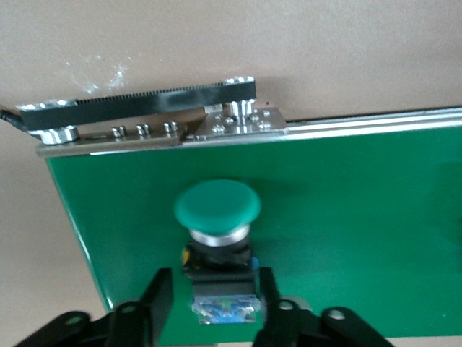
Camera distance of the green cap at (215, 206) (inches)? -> Roughly 5.5 in from the viewpoint.
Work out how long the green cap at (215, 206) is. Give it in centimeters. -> Maybe 4.3 cm.
